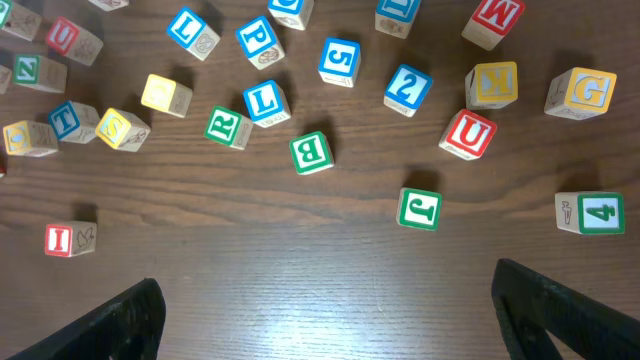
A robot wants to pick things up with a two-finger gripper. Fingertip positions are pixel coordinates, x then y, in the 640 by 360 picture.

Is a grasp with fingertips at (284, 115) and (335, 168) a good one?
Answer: No

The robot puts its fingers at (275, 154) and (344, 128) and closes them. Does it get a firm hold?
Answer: Yes

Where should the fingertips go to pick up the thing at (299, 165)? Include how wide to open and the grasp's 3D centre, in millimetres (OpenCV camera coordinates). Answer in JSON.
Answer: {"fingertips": [[288, 164], [341, 145]], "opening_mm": 52, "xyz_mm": [-2, -21, 298]}

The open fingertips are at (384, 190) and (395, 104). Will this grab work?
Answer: No

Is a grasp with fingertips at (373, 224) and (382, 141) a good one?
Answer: No

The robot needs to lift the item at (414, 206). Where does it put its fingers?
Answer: [[385, 202], [447, 211]]

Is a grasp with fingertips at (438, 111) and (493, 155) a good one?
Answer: Yes

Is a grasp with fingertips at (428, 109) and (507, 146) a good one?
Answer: Yes

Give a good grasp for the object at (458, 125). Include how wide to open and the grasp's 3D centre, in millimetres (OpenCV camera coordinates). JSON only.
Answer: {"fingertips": [[433, 123], [491, 152]], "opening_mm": 53, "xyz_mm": [125, -35, 277]}

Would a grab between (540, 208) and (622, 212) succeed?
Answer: Yes

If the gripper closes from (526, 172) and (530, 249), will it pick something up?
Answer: No

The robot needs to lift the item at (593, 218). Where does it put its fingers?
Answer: [[552, 165], [613, 254]]

